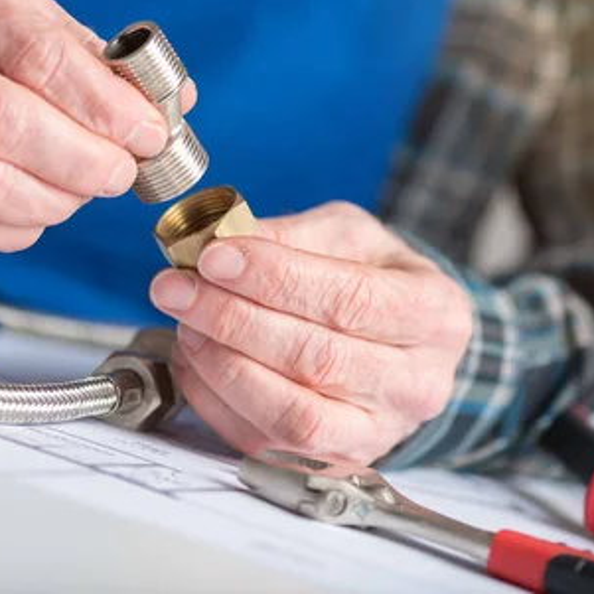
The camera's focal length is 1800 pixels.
Relative to the camera, the brass hose connector at pixel (164, 93) sits at a depth of 561 mm.
The estimated depth of the hexagonal brass nut at pixel (202, 223) from the camera is 596 mm.
A string stretched from the spot at (245, 304) to the spot at (431, 342) would measure 93 mm.
